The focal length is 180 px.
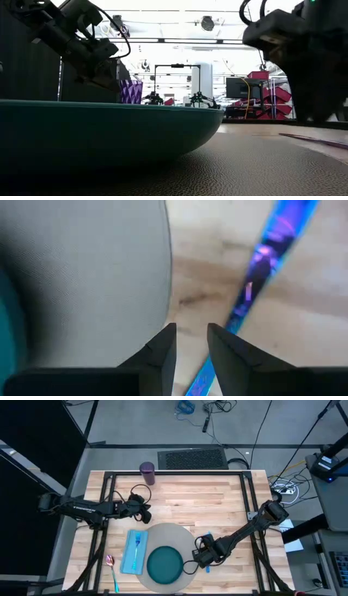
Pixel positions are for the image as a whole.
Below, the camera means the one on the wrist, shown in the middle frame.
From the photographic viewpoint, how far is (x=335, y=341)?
0.396 ft

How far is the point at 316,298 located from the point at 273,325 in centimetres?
3.2

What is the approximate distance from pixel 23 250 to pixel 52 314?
0.06m

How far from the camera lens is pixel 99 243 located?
13.1cm

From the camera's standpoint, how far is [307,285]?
11.5 cm

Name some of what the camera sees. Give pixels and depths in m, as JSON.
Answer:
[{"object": "knife", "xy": [260, 271], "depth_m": 0.118}]

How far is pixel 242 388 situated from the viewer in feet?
0.21

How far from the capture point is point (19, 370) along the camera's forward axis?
14.0 centimetres

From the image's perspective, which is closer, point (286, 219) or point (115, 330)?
point (286, 219)

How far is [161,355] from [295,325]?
0.11 meters

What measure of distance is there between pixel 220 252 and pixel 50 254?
0.434 ft

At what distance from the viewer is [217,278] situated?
0.12 metres

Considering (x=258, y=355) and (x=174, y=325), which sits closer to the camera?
(x=258, y=355)

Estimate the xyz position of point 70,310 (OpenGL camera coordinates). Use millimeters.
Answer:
(-89, -10, -148)

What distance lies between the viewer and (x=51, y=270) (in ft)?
0.47

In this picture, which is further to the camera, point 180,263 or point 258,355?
point 180,263

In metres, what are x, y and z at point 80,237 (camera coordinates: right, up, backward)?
(-0.072, 0.047, -0.132)

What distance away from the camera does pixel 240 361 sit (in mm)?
64
